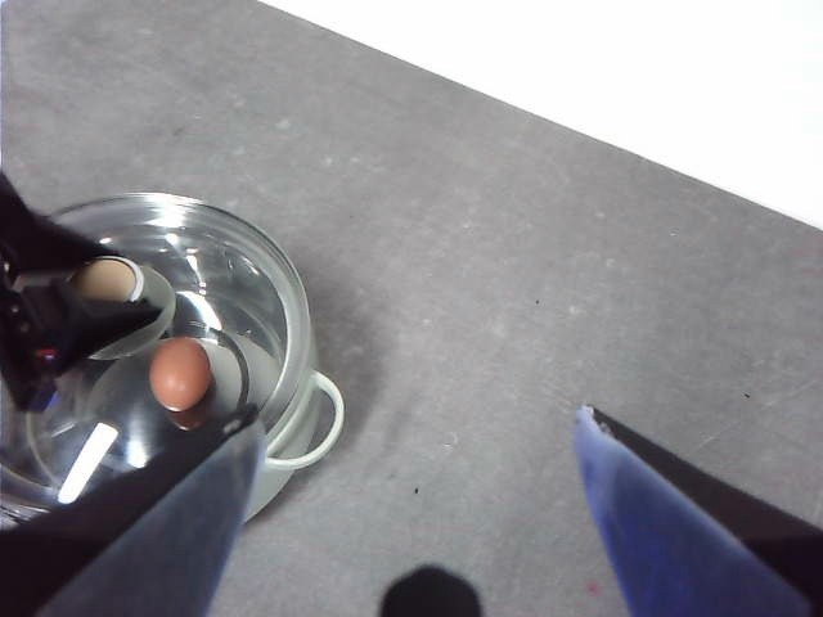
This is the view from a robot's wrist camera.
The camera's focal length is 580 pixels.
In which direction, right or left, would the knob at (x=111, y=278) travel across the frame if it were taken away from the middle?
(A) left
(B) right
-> (A) left
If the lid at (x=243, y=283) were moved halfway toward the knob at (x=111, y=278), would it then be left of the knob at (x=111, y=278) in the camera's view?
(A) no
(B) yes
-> (A) no
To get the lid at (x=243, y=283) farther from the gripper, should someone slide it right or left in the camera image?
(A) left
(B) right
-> (A) left
